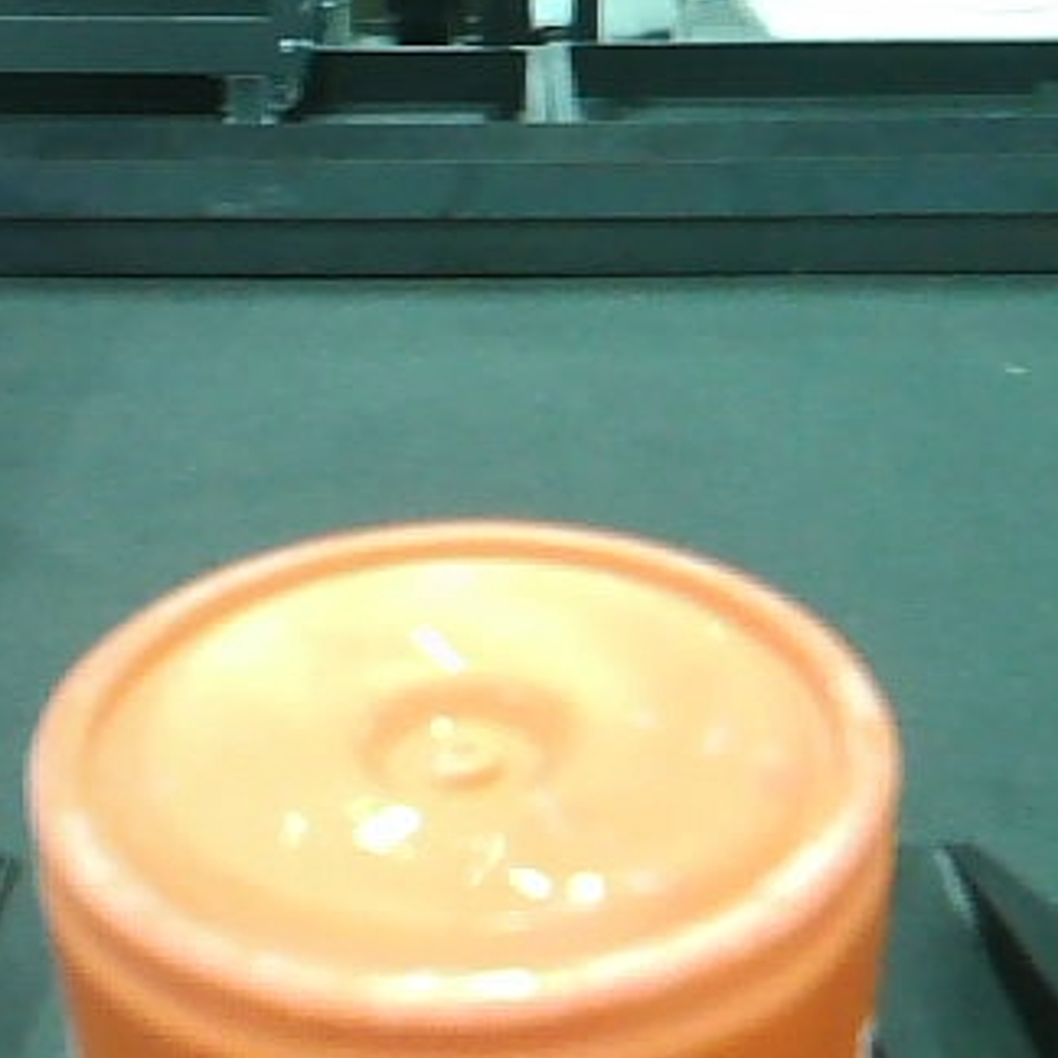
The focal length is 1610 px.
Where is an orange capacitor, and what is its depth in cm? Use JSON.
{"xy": [468, 840], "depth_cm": 7.8}
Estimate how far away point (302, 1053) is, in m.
0.071
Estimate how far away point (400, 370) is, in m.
0.940
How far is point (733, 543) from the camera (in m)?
0.733
